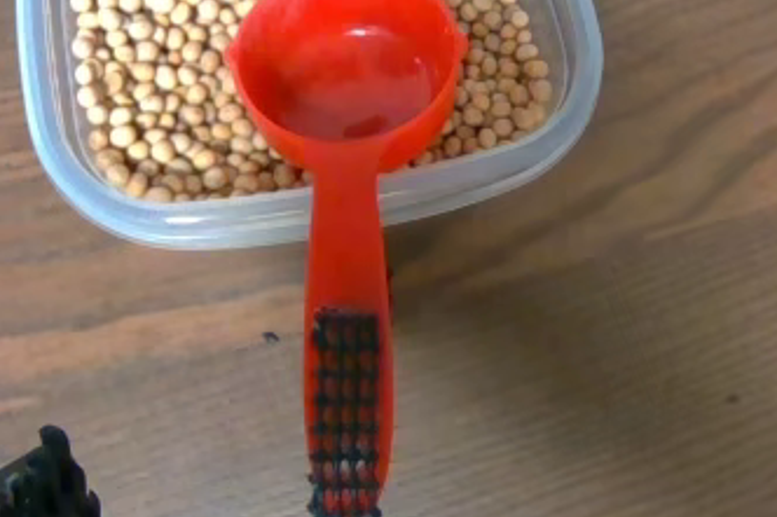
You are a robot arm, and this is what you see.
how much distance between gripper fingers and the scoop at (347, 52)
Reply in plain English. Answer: The scoop at (347, 52) is located 17.3 cm from the end effector's fingertips.
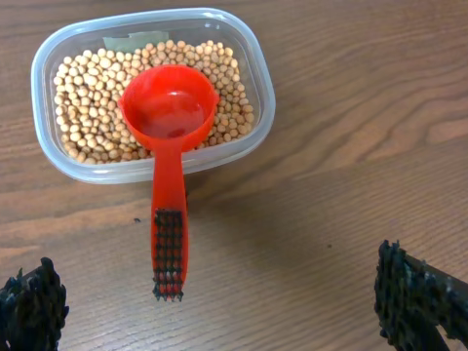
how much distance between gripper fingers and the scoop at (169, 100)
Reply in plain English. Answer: The scoop at (169, 100) is located 17.3 cm from the end effector's fingertips.
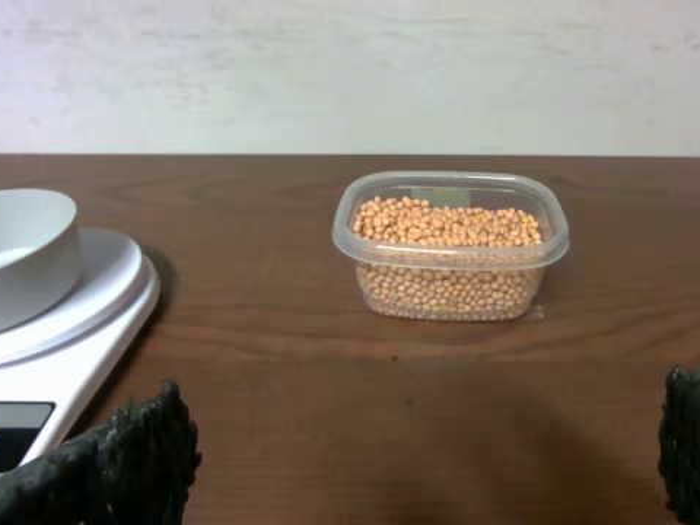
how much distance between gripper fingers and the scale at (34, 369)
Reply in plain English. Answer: The scale at (34, 369) is located 29.2 cm from the end effector's fingertips.
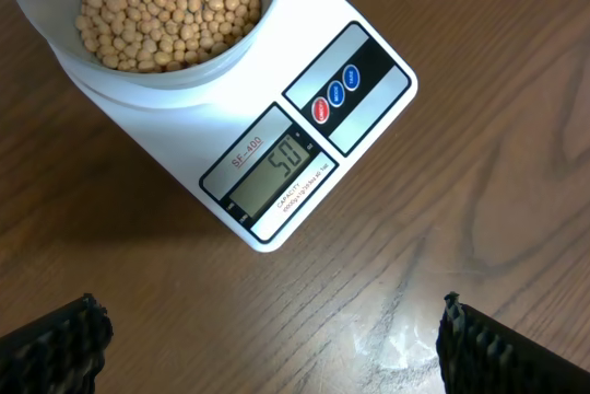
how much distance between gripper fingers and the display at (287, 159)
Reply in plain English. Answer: The display at (287, 159) is located 13.2 cm from the end effector's fingertips.
